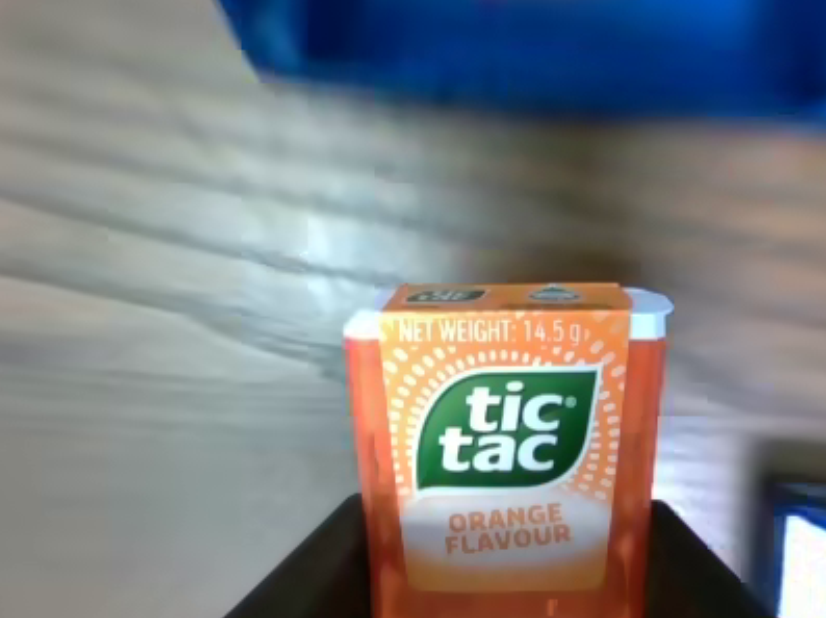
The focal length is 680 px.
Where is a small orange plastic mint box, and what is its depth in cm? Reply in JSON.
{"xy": [504, 373], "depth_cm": 7.3}
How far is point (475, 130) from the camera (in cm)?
14.2
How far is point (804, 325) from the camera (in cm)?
14.7
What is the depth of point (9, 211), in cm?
14.2
